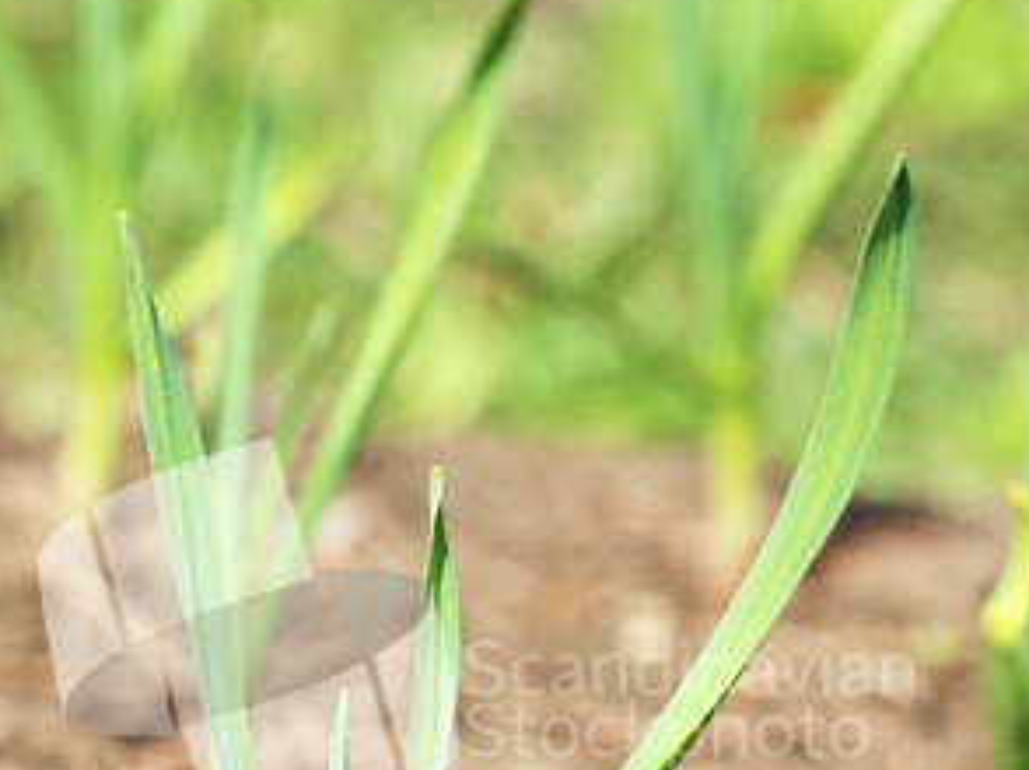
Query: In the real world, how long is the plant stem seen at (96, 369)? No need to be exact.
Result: 96 millimetres
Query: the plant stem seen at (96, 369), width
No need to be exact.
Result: 15 millimetres
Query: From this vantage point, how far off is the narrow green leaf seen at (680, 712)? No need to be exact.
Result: 445 millimetres
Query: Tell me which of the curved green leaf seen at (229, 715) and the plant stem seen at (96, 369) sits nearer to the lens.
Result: the curved green leaf
